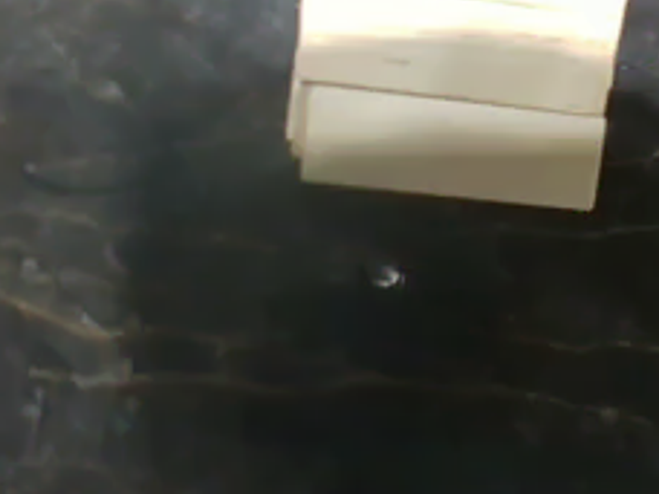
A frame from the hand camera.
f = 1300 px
Input: How far is point column 293, row 478 from me, looking through this camera? Tell me briefly.
Output: Point column 293, row 478 sits about 43.5 centimeters away.
Input: depth from camera for point column 339, row 186
Tell me briefly.
Output: Close to 40.7 centimeters.
Input: how far away is point column 186, row 258 from the camera in this shot
Tell me briefly.
Output: 41.7 centimeters, roughly.
Input: What's the distance from my viewpoint to point column 15, row 111? Tell me briefly.
Output: Roughly 40.8 centimeters from the viewpoint.
